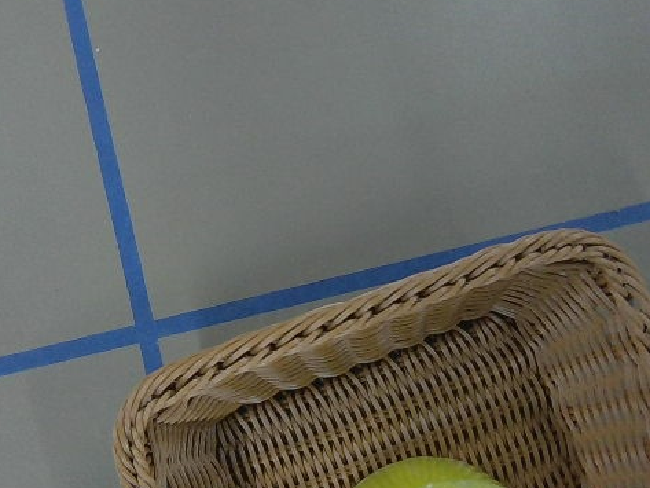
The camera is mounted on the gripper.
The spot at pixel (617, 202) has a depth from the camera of 37.7 centimeters.
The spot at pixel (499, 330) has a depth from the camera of 34.3 centimeters.
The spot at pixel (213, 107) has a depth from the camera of 36.4 centimeters.
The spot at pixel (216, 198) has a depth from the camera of 35.7 centimeters.
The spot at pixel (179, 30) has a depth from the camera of 36.8 centimeters.
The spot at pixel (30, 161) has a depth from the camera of 35.0 centimeters.
